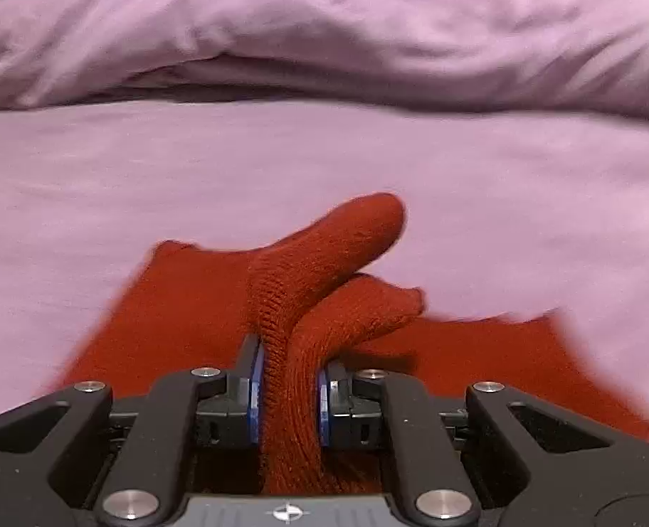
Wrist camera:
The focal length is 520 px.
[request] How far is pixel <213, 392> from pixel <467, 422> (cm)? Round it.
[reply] Around 5 cm.
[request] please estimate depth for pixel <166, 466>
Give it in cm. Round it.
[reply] Around 7 cm.
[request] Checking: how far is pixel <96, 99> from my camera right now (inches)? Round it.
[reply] Around 29 in.
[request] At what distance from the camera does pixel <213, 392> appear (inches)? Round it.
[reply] Around 4 in.
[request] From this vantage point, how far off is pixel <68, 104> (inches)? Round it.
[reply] Around 30 in.
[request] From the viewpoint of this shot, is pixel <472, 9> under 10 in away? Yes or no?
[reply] No.
